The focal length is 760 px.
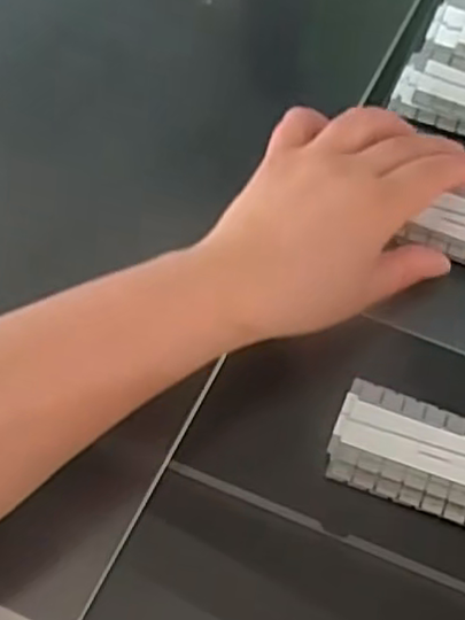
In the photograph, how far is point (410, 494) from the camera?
0.328 m

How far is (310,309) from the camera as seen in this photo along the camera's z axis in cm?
32.5

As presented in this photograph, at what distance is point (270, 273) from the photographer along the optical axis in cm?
31.5

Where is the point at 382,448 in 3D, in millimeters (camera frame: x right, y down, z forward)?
(68, 62, 335)

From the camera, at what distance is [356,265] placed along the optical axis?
32.5 centimetres

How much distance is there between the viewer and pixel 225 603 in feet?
4.312

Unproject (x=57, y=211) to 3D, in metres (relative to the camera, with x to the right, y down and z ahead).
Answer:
(-0.091, -0.049, 0.428)

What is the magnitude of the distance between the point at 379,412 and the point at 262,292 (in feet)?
0.263

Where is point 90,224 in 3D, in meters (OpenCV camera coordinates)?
(-0.075, -0.043, 0.431)

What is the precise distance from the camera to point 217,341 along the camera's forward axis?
31.6 cm

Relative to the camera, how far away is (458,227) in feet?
1.257

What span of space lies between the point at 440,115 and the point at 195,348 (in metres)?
0.188

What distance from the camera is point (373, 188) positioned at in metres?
0.324

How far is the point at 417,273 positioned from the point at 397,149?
5.6 cm

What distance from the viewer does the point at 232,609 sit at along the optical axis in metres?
1.319
